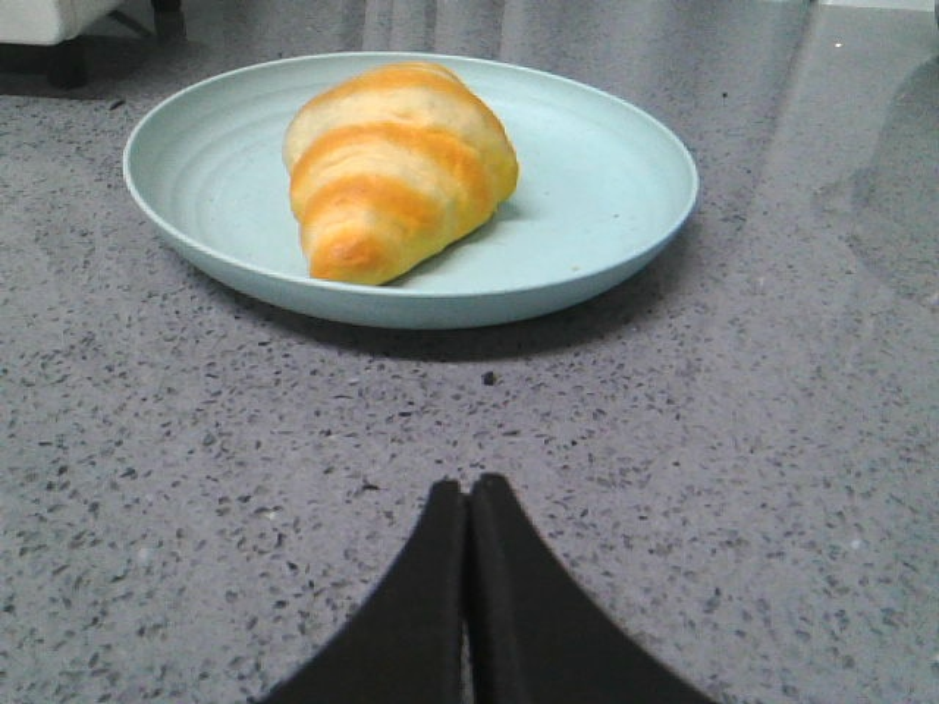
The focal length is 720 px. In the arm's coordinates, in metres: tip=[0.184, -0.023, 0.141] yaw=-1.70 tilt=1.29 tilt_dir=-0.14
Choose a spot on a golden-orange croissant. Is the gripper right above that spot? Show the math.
Golden-orange croissant: pixel (398, 167)
Going straight down, the gripper lands at: (475, 660)
Offset right in the picture: about -0.021 m
Offset up in the picture: about 0.141 m
Picture right, in the arm's axes = (cos(yaw), sin(yaw)) = (cos(-1.70), sin(-1.70)) = (-0.129, -0.992)
Picture up, in the arm's axes = (-sin(yaw), cos(yaw)) = (0.992, -0.129)
Move = offset right * picture right + offset up * picture up = -0.021 * (-0.129, -0.992) + 0.141 * (0.992, -0.129) = (0.143, 0.003) m
Goal = tip + move = (0.184, -0.023) + (0.143, 0.003) = (0.327, -0.020) m
Length of the move = sqrt(0.143^2 + 0.003^2) = 0.143 m
Lined up (within 0.02 m)? 0.143 >= 0.02, so no
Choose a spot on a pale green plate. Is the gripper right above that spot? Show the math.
Pale green plate: pixel (616, 192)
Going straight down, the gripper lands at: (475, 660)
Offset right in the picture: about 0.063 m
Offset up in the picture: about 0.193 m
Picture right, in the arm's axes = (cos(yaw), sin(yaw)) = (cos(-1.70), sin(-1.70)) = (-0.129, -0.992)
Picture up, in the arm's axes = (-sin(yaw), cos(yaw)) = (0.992, -0.129)
Move = offset right * picture right + offset up * picture up = 0.063 * (-0.129, -0.992) + 0.193 * (0.992, -0.129) = (0.183, -0.087) m
Goal = tip + move = (0.184, -0.023) + (0.183, -0.087) = (0.367, -0.110) m
Length of the move = sqrt(0.183^2 + (-0.087)^2) = 0.203 m
Lined up (within 0.02 m)? 0.203 >= 0.02, so no
